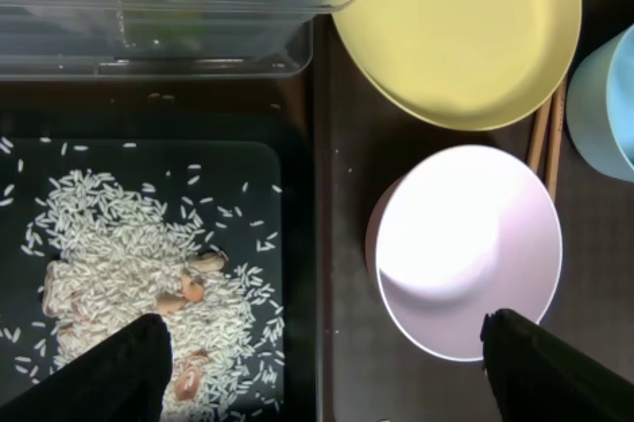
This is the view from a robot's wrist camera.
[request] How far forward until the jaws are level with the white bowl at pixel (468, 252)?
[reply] 6.6 inches
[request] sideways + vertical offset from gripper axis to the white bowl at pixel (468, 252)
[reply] right by 3.8 inches, down by 3.9 inches
